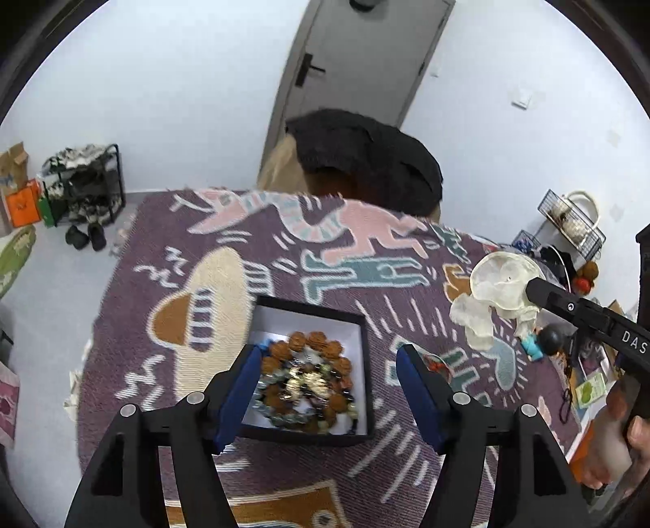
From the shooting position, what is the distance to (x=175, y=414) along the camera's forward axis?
0.063 metres

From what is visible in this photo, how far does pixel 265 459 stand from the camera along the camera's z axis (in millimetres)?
168

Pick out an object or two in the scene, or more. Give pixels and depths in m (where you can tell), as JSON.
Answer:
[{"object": "patterned cloth", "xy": [284, 260], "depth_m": 0.341}, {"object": "black jewelry box", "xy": [308, 308], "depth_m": 0.224}, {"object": "white sheer pouch", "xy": [501, 293], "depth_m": 0.150}, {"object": "beaded bracelets", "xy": [307, 377]}]

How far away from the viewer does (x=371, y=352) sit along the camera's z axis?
0.279 metres

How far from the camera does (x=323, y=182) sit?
1.931 ft

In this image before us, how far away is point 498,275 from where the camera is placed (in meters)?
0.155

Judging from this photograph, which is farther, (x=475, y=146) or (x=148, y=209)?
(x=475, y=146)

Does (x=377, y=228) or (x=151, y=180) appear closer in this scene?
(x=377, y=228)

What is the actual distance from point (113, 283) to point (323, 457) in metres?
0.294

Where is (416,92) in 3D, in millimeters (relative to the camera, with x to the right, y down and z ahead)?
(626, -1329, 1292)

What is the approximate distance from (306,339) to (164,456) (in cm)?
17.2

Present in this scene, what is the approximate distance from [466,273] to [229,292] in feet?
1.508

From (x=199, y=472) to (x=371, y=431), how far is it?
15.1 cm

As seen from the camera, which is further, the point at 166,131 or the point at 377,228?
the point at 166,131

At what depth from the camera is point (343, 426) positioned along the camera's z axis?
194 millimetres

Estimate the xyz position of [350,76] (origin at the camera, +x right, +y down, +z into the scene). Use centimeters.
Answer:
(14.8, -128.3, 116.3)

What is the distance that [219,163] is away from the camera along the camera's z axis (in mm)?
1416

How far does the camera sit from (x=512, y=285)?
0.147 metres
